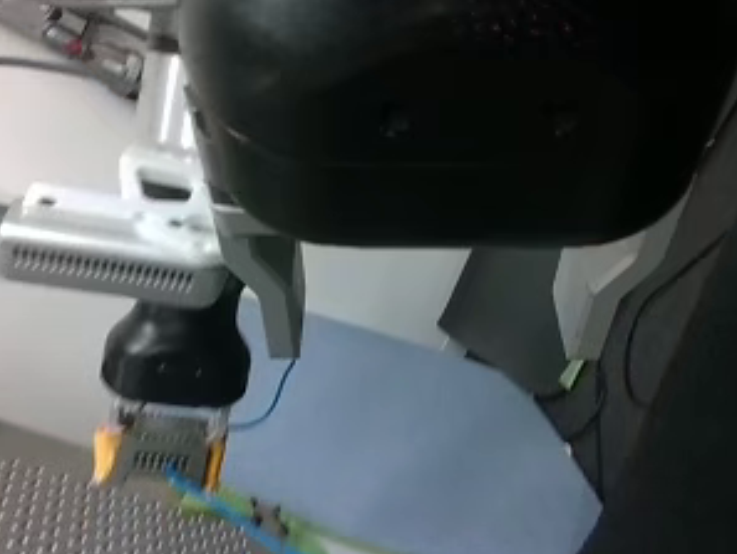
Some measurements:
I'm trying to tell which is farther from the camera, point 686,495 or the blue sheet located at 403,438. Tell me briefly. That would be the blue sheet located at 403,438.
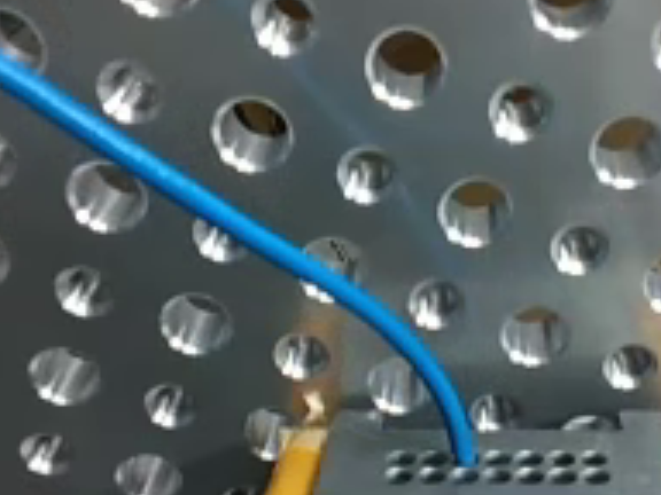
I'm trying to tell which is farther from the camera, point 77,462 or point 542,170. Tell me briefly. That would be point 77,462.
